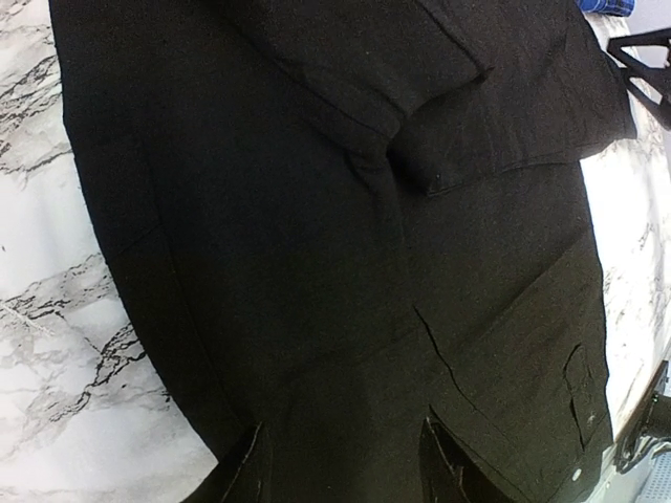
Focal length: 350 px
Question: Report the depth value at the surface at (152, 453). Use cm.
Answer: 10.2 cm

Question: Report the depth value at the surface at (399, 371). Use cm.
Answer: 13.9 cm

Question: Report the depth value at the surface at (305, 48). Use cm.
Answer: 11.0 cm

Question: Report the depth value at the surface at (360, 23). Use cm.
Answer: 11.7 cm

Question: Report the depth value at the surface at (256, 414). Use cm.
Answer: 11.4 cm

